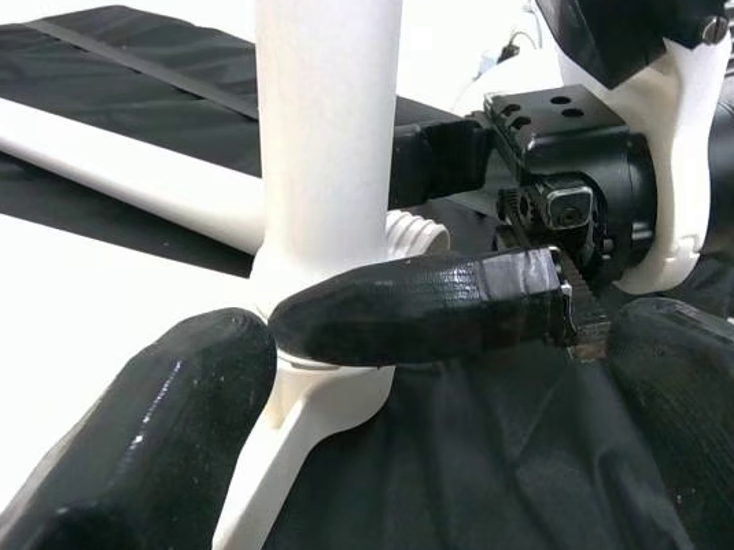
how far away is the spot at <384, 527> from the camera in this shot
[inches] Digits only. 6.5
How far away does the spot at <523, 331> sit from the point where this was shot in inches? Digits only. 4.5
Could you tell me how far apart the spot at <682, 239> and the spot at <229, 354> really are in inches? Digits only. 4.7
